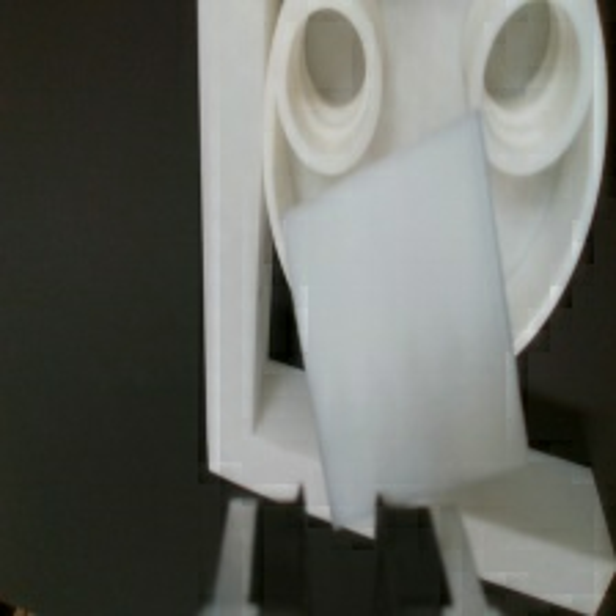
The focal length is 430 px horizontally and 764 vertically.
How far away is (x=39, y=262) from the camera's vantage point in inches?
8.42

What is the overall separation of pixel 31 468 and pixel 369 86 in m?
0.26

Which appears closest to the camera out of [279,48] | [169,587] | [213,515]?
[279,48]

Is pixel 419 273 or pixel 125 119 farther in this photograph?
pixel 125 119

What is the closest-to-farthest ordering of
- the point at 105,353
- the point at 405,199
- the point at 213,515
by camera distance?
1. the point at 405,199
2. the point at 105,353
3. the point at 213,515

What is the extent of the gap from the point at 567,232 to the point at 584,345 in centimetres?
6.1

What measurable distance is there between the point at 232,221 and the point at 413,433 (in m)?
0.09

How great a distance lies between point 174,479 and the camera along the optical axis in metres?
0.25

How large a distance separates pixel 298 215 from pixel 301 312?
10 millimetres

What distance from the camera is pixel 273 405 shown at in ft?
0.65

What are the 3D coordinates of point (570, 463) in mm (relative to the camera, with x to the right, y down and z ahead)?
(119, 42, 202)

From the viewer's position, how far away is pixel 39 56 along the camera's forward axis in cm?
17.8

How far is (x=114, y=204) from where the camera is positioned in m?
0.20

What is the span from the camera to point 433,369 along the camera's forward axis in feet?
0.24

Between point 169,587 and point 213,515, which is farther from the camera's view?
point 169,587

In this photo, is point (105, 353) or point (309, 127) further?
point (105, 353)

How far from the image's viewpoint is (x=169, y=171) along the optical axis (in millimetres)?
186

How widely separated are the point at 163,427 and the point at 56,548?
4.74 inches

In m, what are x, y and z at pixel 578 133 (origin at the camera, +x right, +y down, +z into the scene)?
(0.080, -0.029, 0.131)

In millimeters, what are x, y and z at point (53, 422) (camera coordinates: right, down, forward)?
(-150, 39, 252)

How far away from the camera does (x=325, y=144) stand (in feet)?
0.46

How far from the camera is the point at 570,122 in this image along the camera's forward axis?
0.12m

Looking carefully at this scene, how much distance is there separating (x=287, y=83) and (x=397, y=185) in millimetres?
70
